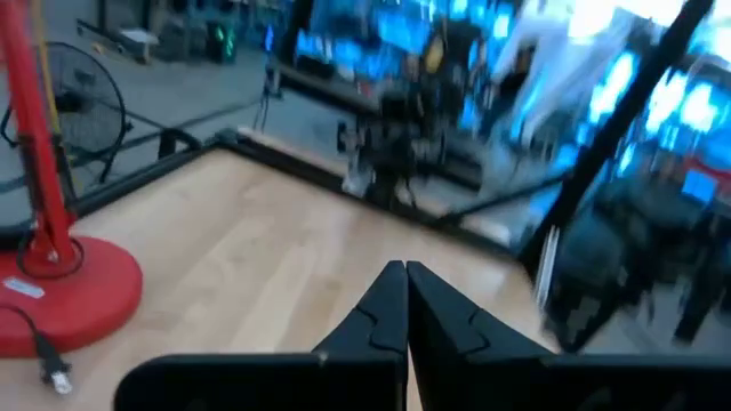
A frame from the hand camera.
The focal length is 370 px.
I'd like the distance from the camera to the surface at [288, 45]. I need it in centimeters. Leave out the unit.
108

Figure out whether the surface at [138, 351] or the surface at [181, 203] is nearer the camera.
surface at [138, 351]

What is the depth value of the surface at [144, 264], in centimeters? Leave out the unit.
45

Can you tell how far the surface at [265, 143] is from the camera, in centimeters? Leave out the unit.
87

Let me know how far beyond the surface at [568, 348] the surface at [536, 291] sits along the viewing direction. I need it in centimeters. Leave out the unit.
11

